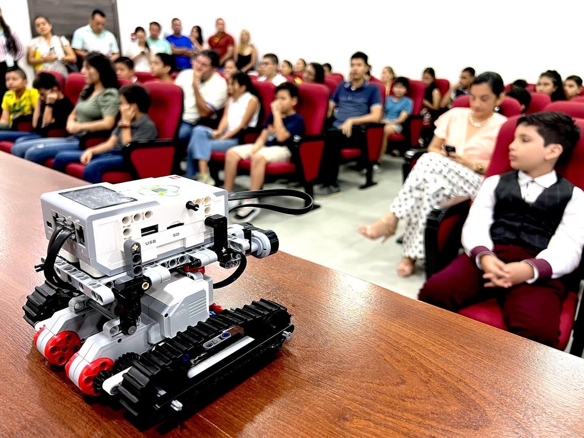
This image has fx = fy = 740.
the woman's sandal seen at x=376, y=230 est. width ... 0.09m
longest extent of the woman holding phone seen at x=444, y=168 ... 1.13m
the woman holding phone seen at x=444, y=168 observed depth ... 3.75m
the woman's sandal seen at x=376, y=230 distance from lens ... 3.82m
